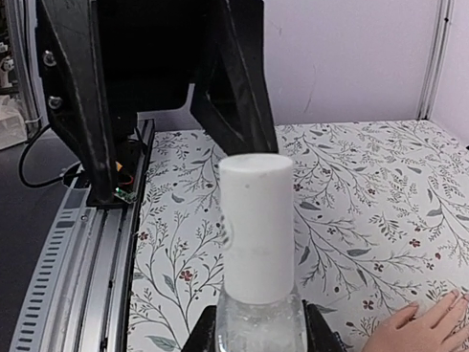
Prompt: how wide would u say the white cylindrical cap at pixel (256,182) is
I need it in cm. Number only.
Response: 1.3

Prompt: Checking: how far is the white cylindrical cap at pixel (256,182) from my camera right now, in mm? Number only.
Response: 59

